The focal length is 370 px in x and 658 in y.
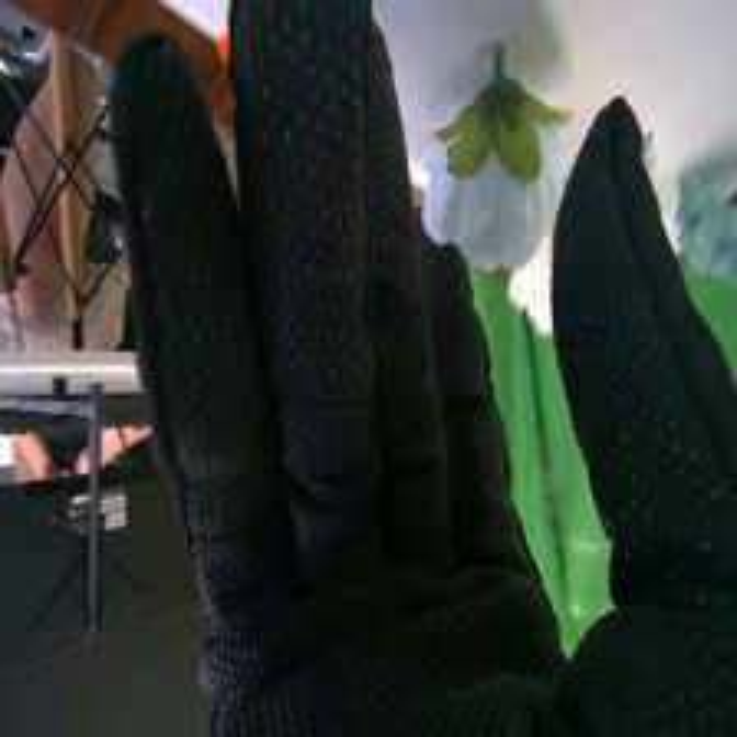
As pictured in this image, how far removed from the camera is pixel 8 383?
0.483 meters

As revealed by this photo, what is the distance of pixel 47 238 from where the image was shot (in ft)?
2.643

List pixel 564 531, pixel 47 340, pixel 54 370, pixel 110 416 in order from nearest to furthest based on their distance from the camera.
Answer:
pixel 54 370, pixel 110 416, pixel 47 340, pixel 564 531

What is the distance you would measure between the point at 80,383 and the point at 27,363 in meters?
0.064

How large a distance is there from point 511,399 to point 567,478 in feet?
0.734

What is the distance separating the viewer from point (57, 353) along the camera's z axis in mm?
493

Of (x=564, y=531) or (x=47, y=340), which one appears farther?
(x=564, y=531)

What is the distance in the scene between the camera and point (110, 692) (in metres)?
0.599

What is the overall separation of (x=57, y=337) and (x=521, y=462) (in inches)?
50.83

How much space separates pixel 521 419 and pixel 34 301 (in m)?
1.324

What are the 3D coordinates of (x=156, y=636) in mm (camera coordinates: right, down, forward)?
(-383, 270, 654)

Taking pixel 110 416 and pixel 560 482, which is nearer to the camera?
pixel 110 416

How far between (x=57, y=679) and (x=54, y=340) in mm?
439

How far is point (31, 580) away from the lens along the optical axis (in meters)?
0.552

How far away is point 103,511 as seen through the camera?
2.033 feet

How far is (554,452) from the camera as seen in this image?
46.77 inches

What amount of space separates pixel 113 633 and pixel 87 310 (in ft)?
1.447

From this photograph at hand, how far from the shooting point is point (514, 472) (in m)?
1.266

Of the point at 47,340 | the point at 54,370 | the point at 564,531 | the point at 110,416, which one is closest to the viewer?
the point at 54,370

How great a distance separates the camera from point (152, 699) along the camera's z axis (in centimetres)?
64.1

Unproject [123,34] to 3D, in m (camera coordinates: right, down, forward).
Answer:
(-0.329, -0.247, 0.487)

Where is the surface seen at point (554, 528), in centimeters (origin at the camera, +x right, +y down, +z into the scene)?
(57.8, 28.9, 117.5)

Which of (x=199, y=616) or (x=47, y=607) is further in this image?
(x=199, y=616)
